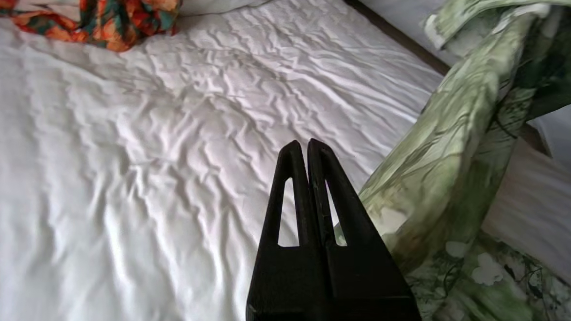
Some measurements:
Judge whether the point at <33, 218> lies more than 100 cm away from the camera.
No.
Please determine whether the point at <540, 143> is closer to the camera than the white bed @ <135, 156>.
No.
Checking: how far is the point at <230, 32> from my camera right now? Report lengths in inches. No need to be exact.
34 in from the camera.
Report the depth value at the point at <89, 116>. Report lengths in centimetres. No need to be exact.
Depth: 59 cm.
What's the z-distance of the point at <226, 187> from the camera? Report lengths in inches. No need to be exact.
Around 21 in.
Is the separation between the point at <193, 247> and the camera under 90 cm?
Yes.
